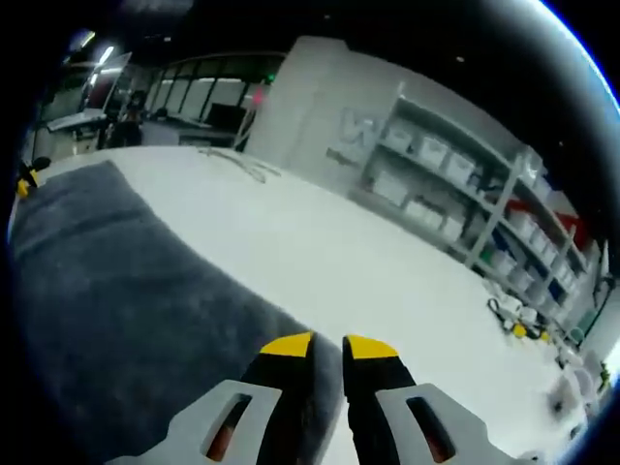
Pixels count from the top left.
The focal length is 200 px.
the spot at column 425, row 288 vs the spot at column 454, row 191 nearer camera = spot at column 425, row 288
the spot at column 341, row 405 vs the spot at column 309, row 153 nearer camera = spot at column 341, row 405
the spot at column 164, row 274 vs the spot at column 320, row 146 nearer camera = spot at column 164, row 274
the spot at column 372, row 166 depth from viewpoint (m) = 2.4
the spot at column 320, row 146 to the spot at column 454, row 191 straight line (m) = 1.9
